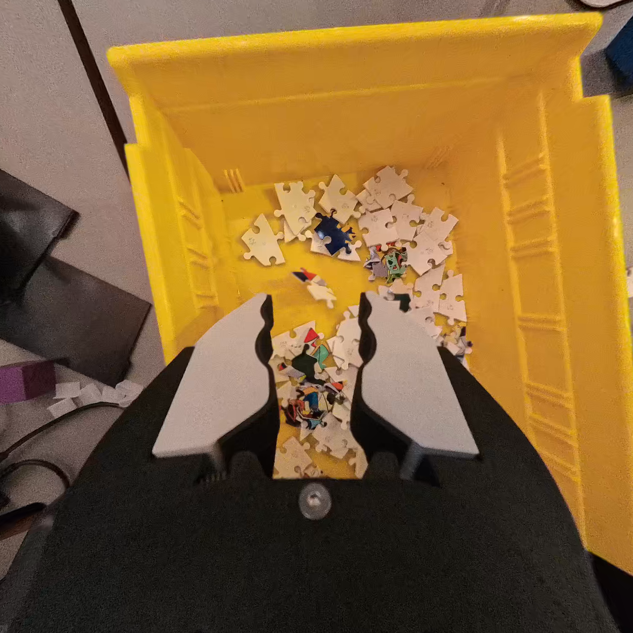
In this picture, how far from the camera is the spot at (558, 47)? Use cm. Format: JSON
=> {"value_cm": 12.4}
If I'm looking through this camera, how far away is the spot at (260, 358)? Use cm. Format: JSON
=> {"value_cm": 9.5}
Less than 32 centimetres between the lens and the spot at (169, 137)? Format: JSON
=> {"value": true}
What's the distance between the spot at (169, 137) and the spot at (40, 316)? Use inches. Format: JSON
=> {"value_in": 7.1}
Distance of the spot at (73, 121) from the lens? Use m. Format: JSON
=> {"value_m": 0.197}
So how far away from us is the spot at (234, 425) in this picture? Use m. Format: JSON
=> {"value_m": 0.066}
